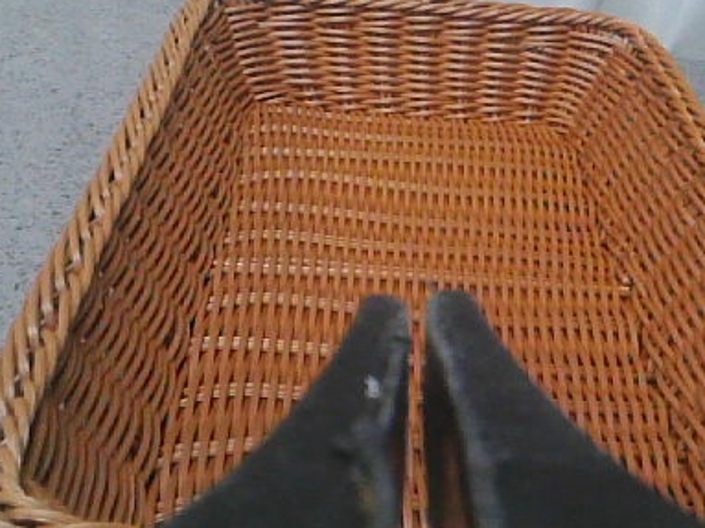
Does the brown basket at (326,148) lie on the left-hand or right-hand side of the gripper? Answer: left
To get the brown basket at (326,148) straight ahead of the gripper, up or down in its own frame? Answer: down
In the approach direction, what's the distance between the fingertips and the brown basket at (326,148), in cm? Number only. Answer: 31.8
